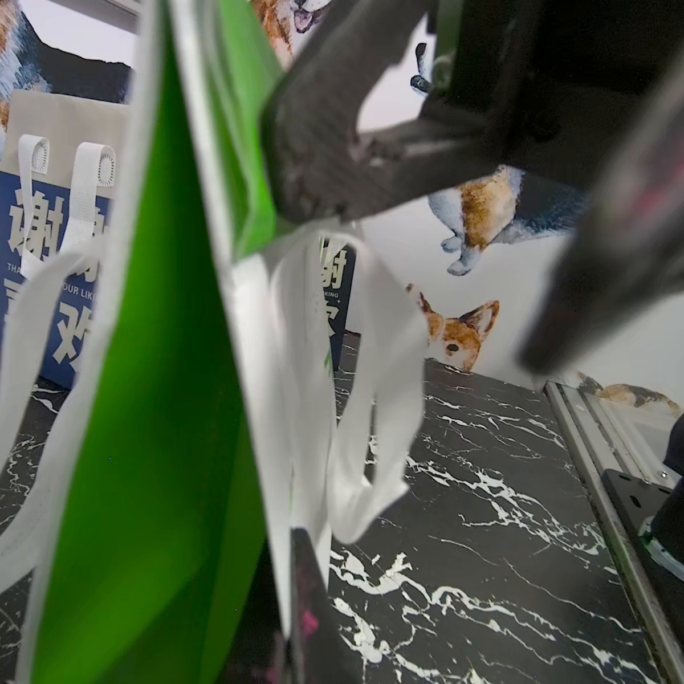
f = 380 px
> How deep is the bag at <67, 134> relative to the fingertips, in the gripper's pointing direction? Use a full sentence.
The approach depth from the fingertips to the bag at <67, 134> is about 31.5 centimetres.
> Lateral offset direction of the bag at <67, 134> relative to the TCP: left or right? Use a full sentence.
Measured against the claw, the bag at <67, 134> lies left.
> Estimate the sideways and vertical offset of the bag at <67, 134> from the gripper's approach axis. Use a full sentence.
The sideways and vertical offset from the gripper's axis to the bag at <67, 134> is 19.6 centimetres left and 8.3 centimetres up.
